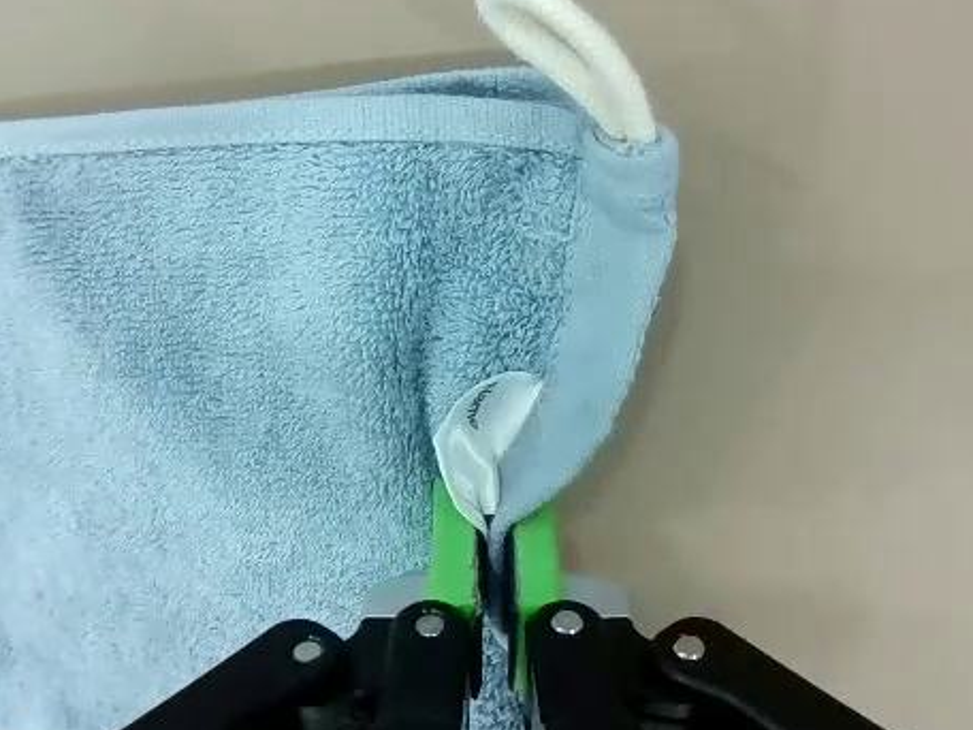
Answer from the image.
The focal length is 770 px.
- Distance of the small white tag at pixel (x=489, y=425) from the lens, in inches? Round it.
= 5
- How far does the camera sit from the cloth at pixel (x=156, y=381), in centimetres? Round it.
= 14
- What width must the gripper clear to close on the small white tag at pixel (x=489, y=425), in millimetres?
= 12
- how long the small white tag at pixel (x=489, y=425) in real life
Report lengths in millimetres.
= 24
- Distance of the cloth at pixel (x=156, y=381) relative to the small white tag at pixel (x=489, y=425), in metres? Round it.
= 0.07
